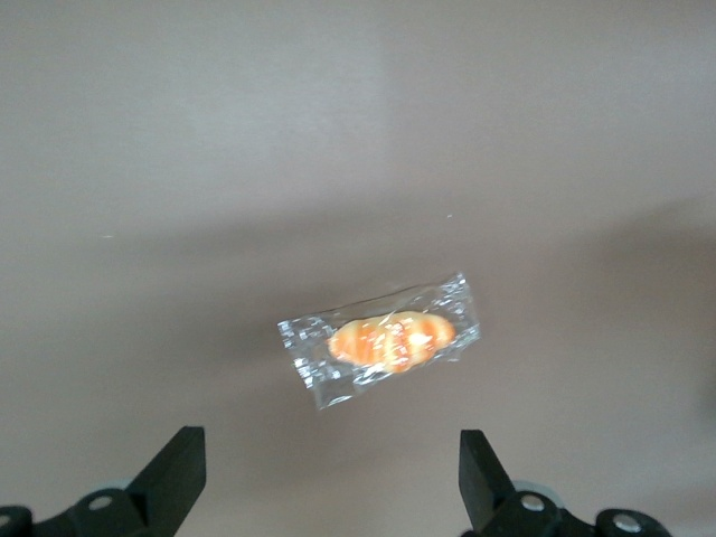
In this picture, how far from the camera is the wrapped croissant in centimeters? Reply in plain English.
I'd estimate 45.5 cm.

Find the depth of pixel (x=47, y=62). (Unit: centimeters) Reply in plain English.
Roughly 37.2 cm from the viewpoint.

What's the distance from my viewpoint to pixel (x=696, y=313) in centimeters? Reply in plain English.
55.6 cm or so.

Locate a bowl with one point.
I can't spot any bowl.

